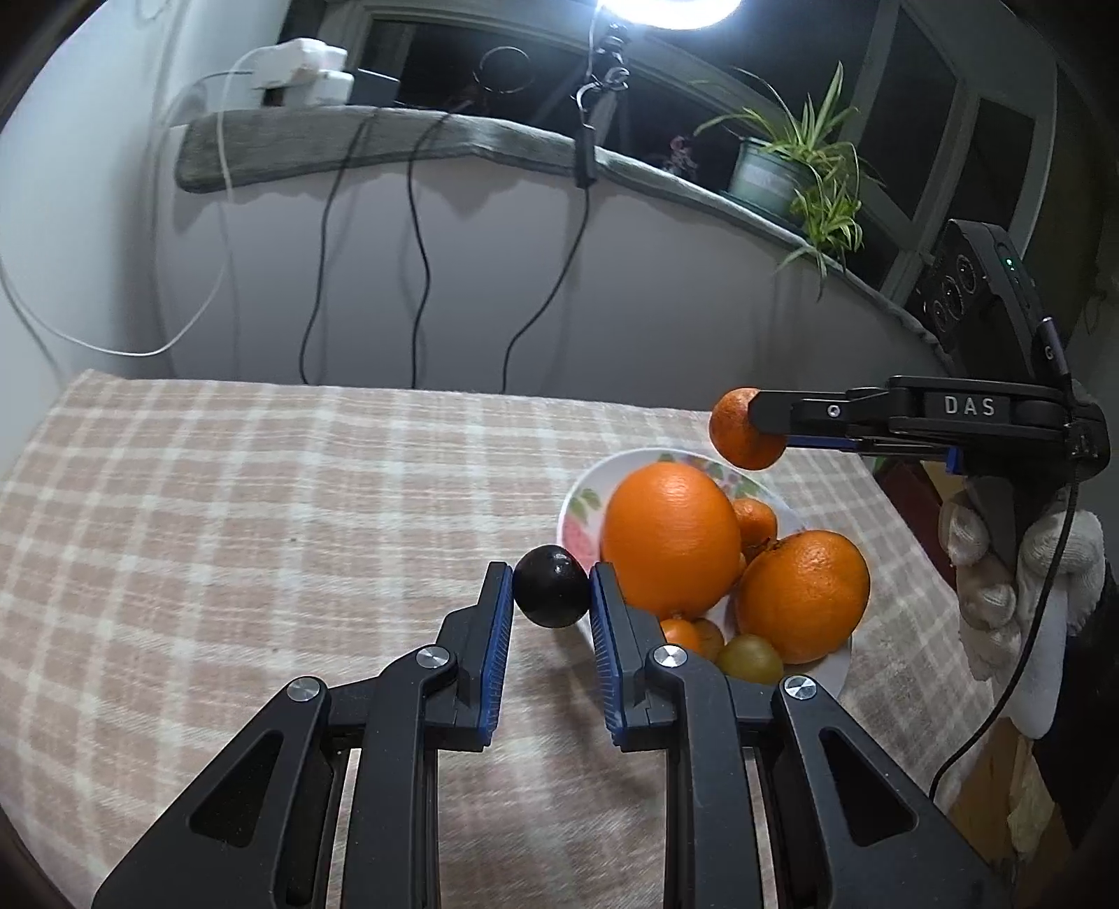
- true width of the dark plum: 2.1 cm
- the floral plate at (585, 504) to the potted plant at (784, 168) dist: 55.4 cm
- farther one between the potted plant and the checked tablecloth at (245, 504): the potted plant
